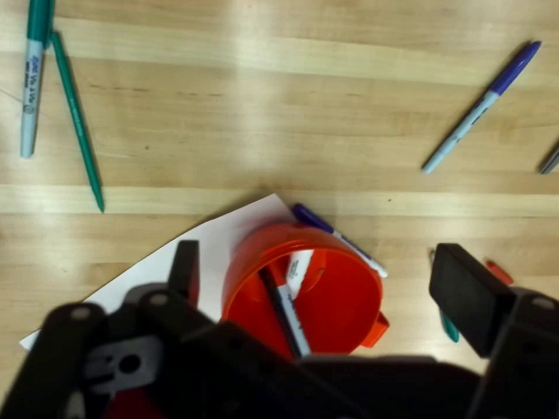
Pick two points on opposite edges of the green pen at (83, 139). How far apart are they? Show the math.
Physical size ≈ 14.4 cm
Opposite edges: (54, 31), (103, 212)
Size in pixels = √((103 − 54)² + (212 − 31)²) = 188 px
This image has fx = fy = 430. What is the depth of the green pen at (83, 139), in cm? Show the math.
Distance = focal length × physical size ÷ size in pixels = 430 × 14.4 ÷ 188 = 32.9 cm
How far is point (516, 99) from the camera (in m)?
0.392
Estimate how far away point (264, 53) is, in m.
0.340
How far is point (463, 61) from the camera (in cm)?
36.8
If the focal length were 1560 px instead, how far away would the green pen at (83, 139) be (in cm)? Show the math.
Distance = focal length × physical size ÷ size in pixels = 1560 × 14.4 ÷ 188 = 119.5 cm
